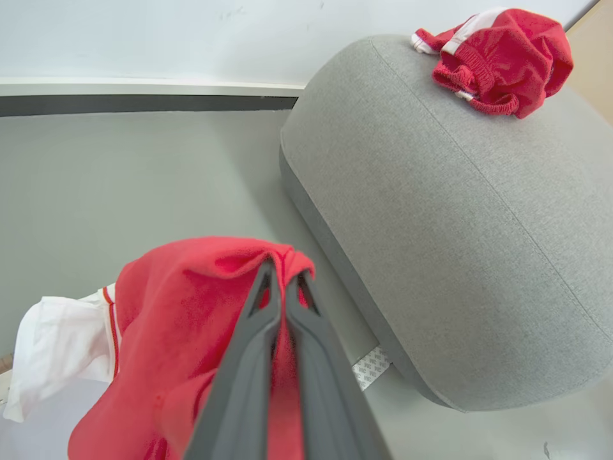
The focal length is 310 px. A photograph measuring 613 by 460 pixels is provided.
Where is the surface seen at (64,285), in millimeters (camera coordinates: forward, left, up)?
(376, 323, -73)

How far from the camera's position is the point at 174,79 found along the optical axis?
0.588m

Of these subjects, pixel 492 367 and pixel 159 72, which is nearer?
pixel 492 367

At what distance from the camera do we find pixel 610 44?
1.245m

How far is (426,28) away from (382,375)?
2.863 feet

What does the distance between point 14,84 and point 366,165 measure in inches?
21.22

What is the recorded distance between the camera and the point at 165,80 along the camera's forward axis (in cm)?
57.5

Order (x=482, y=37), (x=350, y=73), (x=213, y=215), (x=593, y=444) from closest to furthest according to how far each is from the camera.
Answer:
(x=482, y=37)
(x=350, y=73)
(x=213, y=215)
(x=593, y=444)

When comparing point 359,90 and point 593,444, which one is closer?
point 359,90

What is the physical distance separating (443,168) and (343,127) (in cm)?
15.2

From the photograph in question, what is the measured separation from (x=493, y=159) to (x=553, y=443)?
0.711m

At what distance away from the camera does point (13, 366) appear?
20.2 cm

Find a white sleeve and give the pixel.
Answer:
(53, 347)

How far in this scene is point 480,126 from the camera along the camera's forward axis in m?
0.412

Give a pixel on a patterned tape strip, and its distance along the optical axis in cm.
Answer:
(371, 367), 54.9 cm

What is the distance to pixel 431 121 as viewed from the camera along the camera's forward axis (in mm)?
410

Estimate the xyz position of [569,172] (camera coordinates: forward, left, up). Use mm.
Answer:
(429, -343, 75)

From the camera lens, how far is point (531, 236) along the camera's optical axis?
14.43 inches

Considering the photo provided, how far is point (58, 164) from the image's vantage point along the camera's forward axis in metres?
0.458
